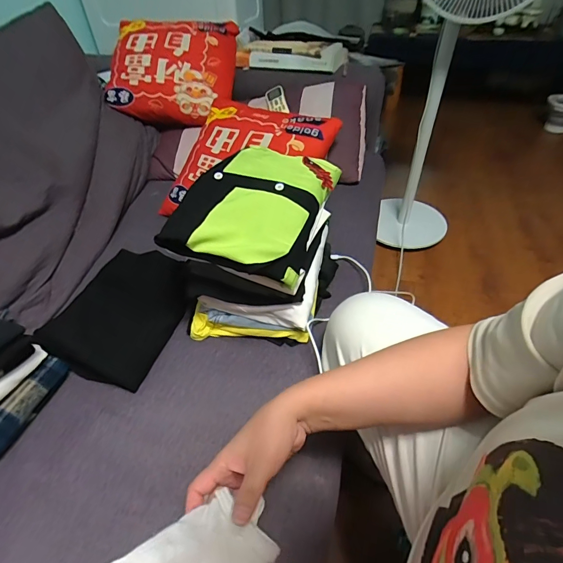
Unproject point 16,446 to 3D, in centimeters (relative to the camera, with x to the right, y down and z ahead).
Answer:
(-40.0, 24.8, 56.0)

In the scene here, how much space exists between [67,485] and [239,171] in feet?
1.769

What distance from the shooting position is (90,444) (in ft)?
1.863

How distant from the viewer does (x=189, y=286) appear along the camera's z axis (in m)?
0.644

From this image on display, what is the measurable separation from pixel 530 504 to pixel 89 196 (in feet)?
3.044

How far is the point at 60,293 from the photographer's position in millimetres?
762

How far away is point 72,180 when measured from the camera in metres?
0.833

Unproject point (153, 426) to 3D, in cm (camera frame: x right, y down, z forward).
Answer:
(-20.3, 23.1, 59.0)

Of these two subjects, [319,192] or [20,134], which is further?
[20,134]

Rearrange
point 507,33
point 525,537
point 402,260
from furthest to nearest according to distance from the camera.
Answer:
point 507,33, point 402,260, point 525,537

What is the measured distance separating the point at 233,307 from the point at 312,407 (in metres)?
0.293

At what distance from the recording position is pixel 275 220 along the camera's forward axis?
55.6cm

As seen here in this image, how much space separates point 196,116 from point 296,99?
0.276 m

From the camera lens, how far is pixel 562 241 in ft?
4.979

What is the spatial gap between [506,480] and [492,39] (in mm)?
2137

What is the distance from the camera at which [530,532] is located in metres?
0.220

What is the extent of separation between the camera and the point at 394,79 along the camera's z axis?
4.237ft

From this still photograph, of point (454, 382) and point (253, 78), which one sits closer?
point (454, 382)

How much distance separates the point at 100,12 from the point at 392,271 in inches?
52.64

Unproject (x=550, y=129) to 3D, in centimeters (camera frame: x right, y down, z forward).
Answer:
(149.6, -84.6, 205.9)

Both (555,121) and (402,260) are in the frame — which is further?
(555,121)

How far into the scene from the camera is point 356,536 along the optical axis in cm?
78.7

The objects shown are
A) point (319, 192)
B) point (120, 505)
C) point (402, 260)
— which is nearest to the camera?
point (120, 505)
